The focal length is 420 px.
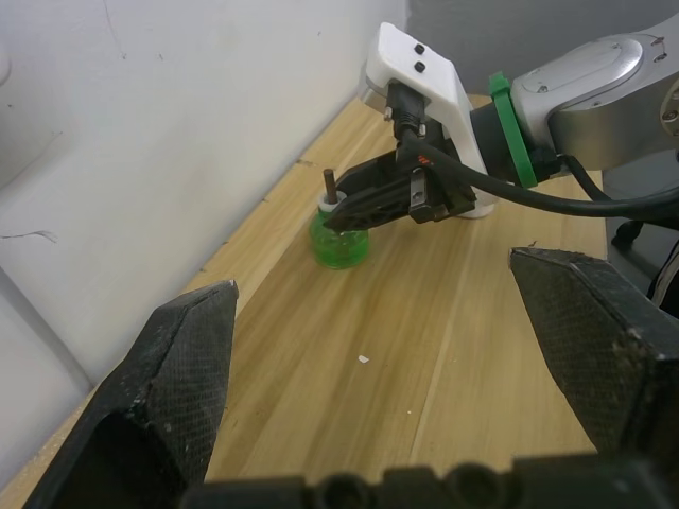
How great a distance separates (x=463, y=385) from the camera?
0.234 meters

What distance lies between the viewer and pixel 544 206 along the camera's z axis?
175 mm

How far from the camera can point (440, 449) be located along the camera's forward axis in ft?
0.682

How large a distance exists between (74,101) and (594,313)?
23.7cm

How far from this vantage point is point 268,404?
0.745 feet

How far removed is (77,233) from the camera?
0.751 ft

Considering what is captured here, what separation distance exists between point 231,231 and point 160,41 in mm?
165

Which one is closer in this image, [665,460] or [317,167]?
[665,460]

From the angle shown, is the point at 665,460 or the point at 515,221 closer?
the point at 665,460

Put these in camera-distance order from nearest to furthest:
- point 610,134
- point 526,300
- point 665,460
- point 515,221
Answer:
point 665,460 → point 526,300 → point 610,134 → point 515,221

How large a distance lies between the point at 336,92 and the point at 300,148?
0.316 ft

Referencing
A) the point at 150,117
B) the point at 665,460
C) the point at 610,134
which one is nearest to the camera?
the point at 665,460

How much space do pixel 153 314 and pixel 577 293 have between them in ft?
0.262

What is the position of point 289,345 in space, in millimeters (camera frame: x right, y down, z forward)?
(-29, 55, 255)

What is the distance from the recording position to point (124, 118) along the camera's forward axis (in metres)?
0.236

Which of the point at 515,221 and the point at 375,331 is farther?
the point at 515,221

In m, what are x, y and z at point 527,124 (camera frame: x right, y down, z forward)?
(0.098, -0.067, 0.213)

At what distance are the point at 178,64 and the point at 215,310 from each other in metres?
0.228

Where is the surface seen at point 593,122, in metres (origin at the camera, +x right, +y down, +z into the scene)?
(0.123, -0.064, 0.198)

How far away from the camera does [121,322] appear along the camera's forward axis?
27.7cm

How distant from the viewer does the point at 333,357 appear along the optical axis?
24.8 cm

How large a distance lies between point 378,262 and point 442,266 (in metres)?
0.047

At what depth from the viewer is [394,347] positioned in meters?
0.252
